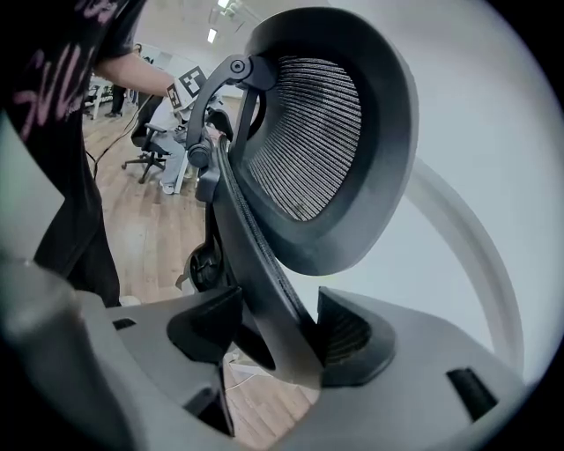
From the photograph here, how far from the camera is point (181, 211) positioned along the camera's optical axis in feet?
3.820

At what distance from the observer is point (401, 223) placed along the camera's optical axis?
25.95 inches

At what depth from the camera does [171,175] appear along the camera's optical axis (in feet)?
3.740

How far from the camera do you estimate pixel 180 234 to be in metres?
1.008

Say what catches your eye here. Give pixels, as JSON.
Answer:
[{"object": "headrest", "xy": [321, 132]}]

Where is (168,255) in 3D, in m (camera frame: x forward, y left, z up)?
(0.826, 0.877, -0.251)

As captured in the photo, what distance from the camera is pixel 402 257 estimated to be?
63.9 centimetres

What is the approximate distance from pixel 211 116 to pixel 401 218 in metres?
1.023

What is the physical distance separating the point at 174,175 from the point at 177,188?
0.525 ft

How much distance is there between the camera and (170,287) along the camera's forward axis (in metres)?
0.691

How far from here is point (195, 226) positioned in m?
1.166

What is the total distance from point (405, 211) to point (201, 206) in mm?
1857

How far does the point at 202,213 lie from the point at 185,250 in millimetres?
513

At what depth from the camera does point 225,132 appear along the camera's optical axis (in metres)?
0.288

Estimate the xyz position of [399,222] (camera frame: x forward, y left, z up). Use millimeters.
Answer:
(663, -717, 6)
